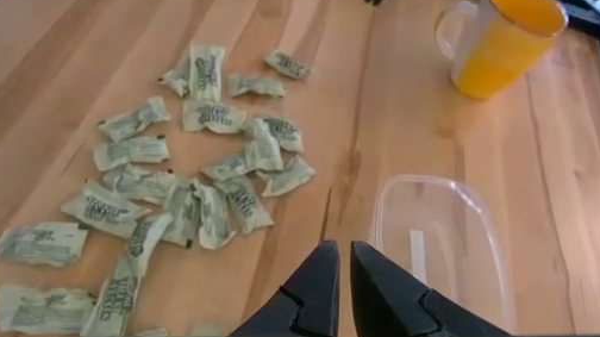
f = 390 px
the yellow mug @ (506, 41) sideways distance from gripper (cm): right by 17
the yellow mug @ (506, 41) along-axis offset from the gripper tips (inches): 12
